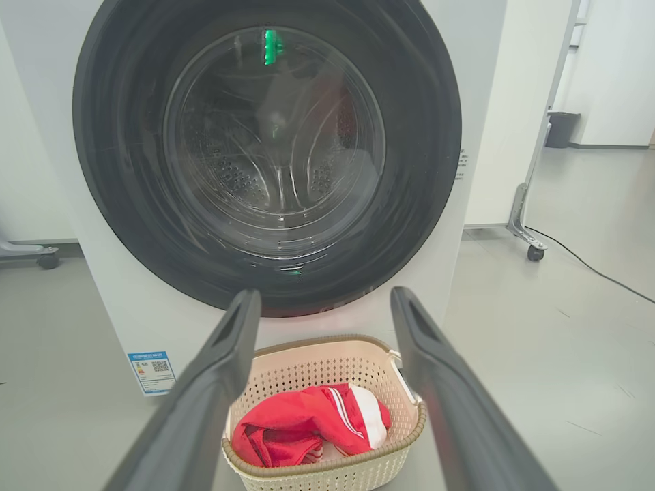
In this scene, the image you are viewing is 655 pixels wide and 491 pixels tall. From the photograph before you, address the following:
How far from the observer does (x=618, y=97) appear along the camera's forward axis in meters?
2.703

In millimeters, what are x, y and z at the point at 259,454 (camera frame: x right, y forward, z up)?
(-80, 396, -246)

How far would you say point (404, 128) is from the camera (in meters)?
0.420

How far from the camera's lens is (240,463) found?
0.370 metres

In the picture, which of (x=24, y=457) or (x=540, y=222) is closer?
(x=24, y=457)

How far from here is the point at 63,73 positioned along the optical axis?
1.173ft

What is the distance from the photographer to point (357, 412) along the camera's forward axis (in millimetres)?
528

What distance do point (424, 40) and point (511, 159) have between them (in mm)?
905

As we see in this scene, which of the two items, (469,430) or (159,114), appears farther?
(159,114)

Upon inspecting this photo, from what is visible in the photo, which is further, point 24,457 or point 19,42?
point 24,457

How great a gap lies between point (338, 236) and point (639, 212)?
1782 millimetres

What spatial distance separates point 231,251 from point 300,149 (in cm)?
17.9

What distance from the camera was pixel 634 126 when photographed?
2.821m

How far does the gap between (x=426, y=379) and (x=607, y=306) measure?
1110 mm

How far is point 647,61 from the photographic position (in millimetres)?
2552

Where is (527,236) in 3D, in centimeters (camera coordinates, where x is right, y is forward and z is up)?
(68.6, 117.0, 2.8)

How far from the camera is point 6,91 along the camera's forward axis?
81.1 cm

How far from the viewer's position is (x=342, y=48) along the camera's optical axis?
0.391m

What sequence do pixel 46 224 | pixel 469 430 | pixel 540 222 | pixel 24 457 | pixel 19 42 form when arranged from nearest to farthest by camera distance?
pixel 469 430 < pixel 19 42 < pixel 24 457 < pixel 46 224 < pixel 540 222

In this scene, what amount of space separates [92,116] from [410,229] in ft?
1.348

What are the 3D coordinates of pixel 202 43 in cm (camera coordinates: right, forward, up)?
(-14.2, 37.1, 23.0)

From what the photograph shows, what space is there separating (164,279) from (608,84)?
3578 mm

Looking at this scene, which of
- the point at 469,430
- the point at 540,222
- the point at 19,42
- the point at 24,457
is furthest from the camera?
the point at 540,222
